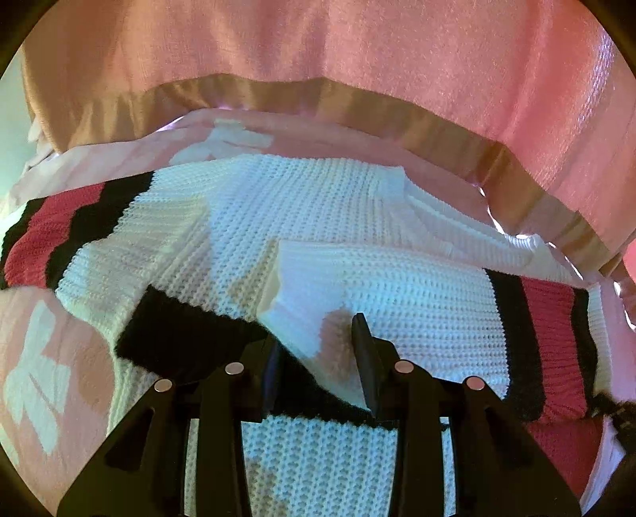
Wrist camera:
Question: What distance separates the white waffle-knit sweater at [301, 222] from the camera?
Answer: 16.5 cm

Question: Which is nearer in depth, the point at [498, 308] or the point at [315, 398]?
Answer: the point at [315, 398]

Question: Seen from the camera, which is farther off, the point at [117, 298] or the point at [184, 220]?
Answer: the point at [184, 220]

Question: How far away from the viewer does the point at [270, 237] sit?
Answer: 15.3 cm

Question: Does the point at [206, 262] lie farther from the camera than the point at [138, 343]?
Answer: yes

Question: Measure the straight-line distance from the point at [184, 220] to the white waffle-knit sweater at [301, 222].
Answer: 8.3 cm

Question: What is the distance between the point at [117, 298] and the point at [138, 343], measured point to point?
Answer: 3.3 cm

